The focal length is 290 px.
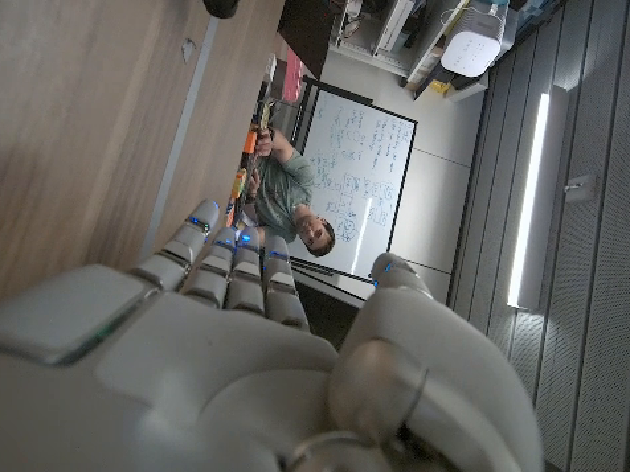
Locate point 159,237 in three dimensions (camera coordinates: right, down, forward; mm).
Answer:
(-138, 1, 256)

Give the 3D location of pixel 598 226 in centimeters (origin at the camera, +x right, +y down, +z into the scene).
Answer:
(147.4, -4.3, 156.5)

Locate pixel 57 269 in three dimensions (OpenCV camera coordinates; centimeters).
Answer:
(-12.7, 1.5, 14.1)

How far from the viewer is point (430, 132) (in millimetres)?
2810

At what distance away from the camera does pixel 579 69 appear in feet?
6.307

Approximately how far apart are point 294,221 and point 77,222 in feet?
5.132

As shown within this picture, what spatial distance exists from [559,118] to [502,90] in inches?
34.82

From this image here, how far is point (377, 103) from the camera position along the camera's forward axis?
107.32 inches

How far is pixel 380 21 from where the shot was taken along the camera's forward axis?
2.354 metres

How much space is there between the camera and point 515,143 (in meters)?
2.334

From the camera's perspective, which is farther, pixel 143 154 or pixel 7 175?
pixel 143 154

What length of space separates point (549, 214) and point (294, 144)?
5.554 ft

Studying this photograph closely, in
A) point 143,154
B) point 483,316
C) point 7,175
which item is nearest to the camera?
point 7,175

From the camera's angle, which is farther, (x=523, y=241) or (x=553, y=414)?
(x=523, y=241)

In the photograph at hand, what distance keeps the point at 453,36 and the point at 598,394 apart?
2.041 meters

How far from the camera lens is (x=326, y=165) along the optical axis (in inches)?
85.16

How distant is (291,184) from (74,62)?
59.48 inches

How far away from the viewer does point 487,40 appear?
1.945m

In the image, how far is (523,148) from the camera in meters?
2.236

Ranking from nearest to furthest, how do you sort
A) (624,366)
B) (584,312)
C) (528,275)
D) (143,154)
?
(143,154) → (624,366) → (584,312) → (528,275)

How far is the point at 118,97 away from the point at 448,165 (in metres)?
3.029

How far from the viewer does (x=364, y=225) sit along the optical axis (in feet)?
7.309

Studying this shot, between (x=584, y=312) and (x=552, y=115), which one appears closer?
(x=584, y=312)
